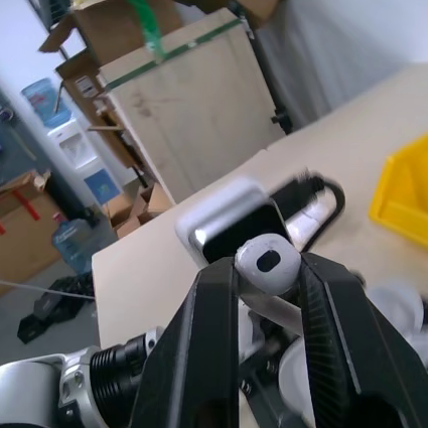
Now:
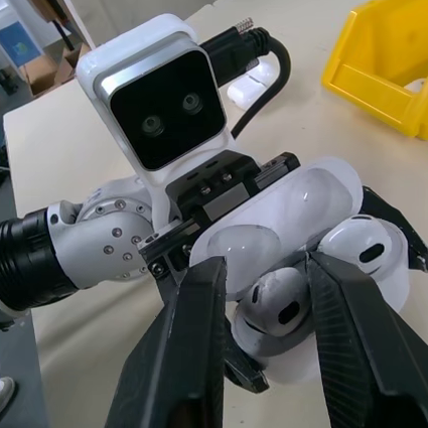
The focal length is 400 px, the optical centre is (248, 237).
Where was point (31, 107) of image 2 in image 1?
[118, 245]
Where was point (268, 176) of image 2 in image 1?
hidden
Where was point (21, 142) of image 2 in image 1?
[107, 277]
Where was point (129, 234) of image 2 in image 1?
hidden
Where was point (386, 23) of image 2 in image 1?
[422, 163]
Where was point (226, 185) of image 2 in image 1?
hidden
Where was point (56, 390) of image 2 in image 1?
out of view
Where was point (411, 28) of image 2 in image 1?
out of view
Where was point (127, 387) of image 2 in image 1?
on the gripper
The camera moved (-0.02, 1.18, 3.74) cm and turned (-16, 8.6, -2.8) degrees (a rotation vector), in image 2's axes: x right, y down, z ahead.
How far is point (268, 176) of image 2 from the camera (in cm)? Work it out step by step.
Match in image 1: hidden, so can't triangulate
Depth by eye ≈ 17.2 cm
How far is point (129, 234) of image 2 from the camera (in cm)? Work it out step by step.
Match in image 1: hidden, so can't triangulate
Depth by eye ≈ 24.0 cm
